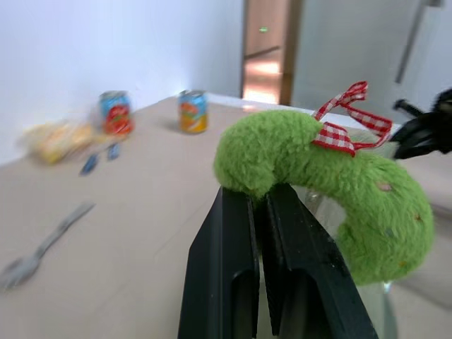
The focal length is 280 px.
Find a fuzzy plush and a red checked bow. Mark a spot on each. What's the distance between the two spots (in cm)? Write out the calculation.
Fuzzy plush: at (385, 234), depth ≈ 8.0 cm
Red checked bow: at (333, 137), depth ≈ 8.3 cm
Difference in the image plane ≈ 3.2 cm
Depth difference = 8.3 - 8.0 = 0.3 cm
Distance = sqrt(difference in the image plane^2 + depth difference^2) = sqrt(3.2^2 + 0.3^2) = 3.2 cm
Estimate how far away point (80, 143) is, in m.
0.508
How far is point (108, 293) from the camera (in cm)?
28.1
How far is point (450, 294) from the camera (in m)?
0.288
